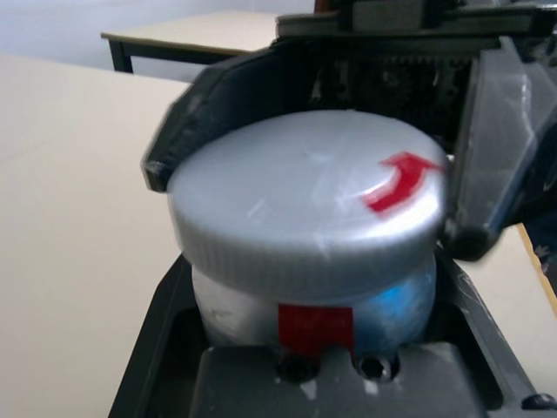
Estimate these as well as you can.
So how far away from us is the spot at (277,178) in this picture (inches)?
3 in
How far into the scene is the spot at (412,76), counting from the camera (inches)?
5 in
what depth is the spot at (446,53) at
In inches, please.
5 in
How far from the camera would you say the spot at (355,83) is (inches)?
5 in
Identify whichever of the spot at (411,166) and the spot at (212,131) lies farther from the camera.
the spot at (212,131)
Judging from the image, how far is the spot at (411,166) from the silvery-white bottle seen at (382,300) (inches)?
1 in
